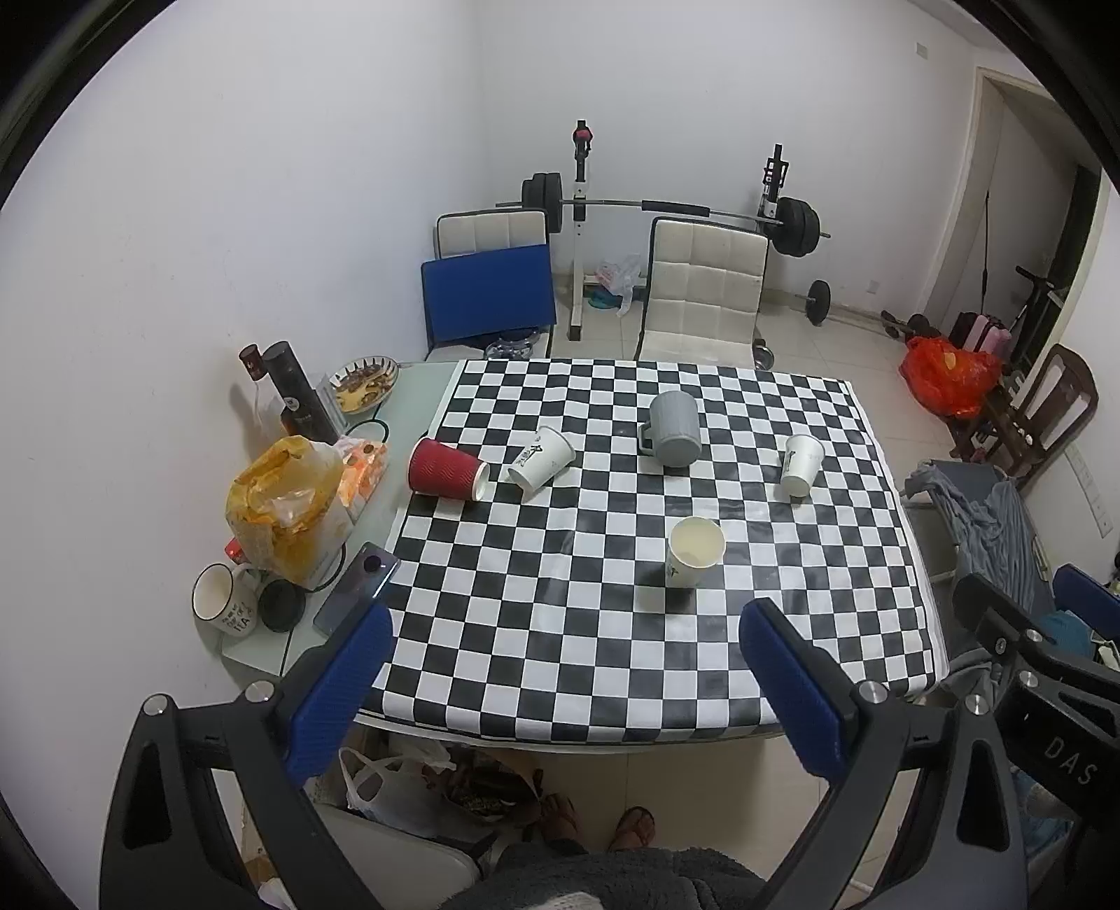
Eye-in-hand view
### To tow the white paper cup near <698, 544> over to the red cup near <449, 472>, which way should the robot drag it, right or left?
Left

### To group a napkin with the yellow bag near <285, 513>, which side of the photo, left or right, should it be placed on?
Left

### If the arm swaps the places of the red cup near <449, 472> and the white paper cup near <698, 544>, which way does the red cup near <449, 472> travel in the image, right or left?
Right

